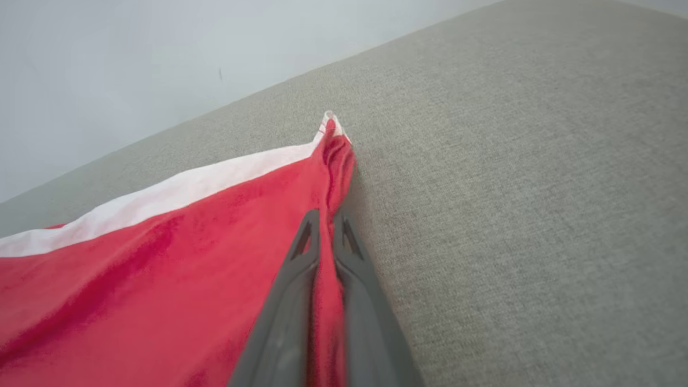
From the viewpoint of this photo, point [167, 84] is 49.0 centimeters away.
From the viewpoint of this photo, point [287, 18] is 45.8 centimeters away.
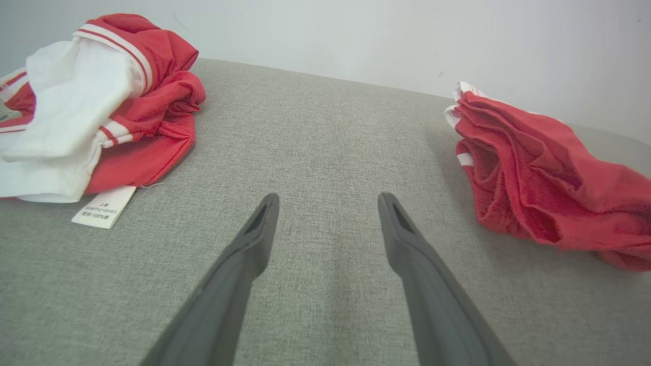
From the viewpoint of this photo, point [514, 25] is 50.1 centimeters away.
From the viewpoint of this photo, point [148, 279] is 13.5 centimeters away.
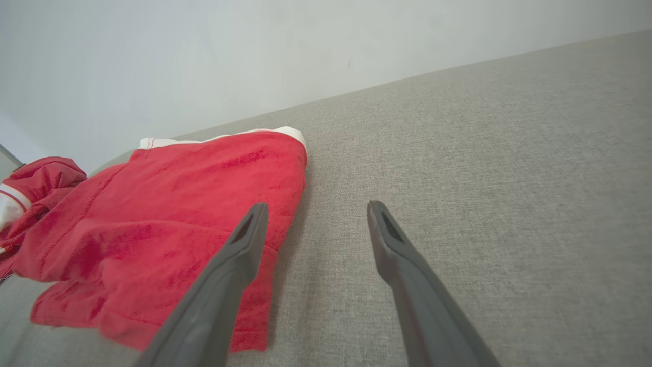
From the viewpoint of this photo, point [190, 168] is 18.9 centimeters away.
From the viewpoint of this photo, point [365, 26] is 45.7 centimeters away.
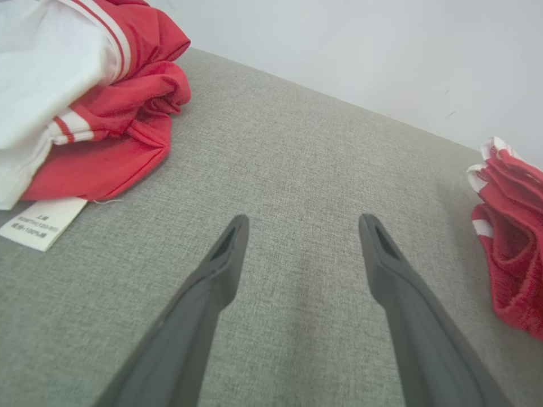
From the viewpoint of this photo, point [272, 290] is 14.5 centimeters away.
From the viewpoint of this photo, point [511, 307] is 14.2 centimeters away.
